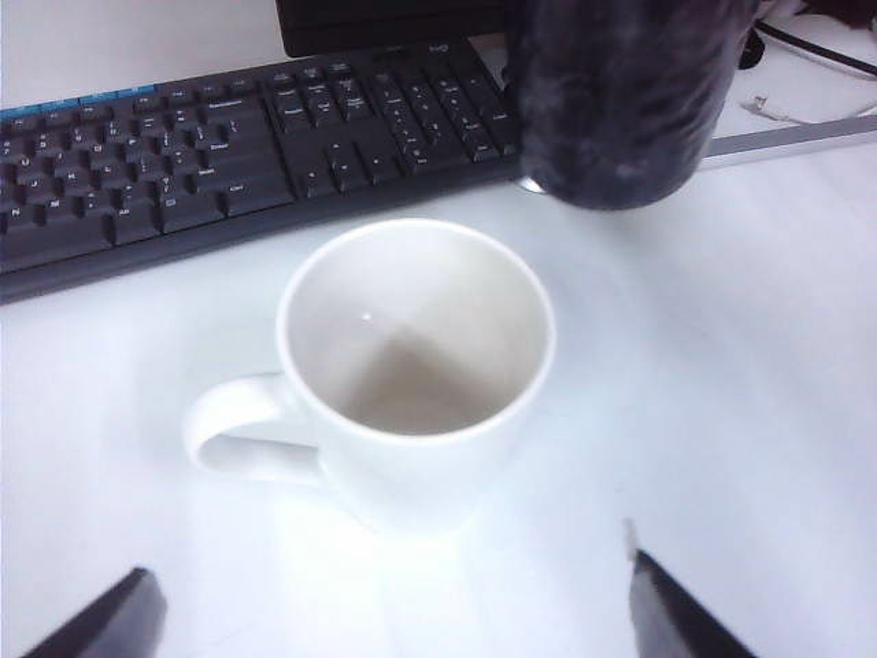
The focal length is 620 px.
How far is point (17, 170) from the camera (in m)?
0.347
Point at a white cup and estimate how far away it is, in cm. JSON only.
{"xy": [415, 328], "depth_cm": 25.3}
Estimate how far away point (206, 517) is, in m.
0.273
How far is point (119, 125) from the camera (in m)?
0.371
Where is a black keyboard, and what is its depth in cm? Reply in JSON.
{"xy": [129, 178], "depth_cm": 34.9}
